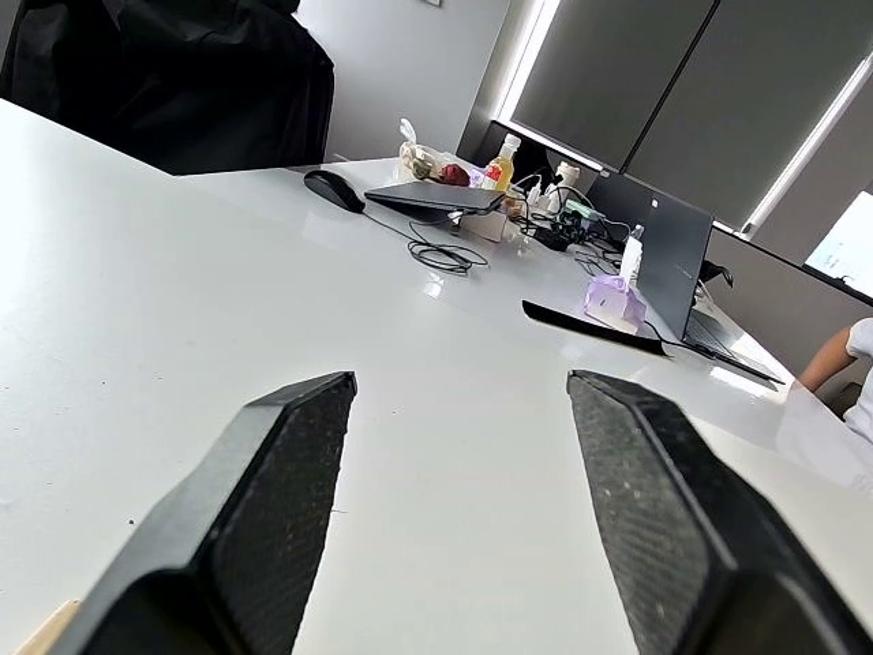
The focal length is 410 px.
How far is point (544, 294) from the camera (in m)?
0.73
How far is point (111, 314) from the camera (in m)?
0.28
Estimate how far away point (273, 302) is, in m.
0.37
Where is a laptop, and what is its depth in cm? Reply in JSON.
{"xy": [679, 272], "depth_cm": 83.3}
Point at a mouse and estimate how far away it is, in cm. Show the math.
Location: (322, 183)
Endpoints: (307, 173), (365, 205)
Apparent size = √((365 - 307)² + (205 - 173)²) = 66 px
Real size ≈ 10.4 cm
Depth = focal length × real size / apparent size = 410 × 10.4 / 66 = 64.6 cm
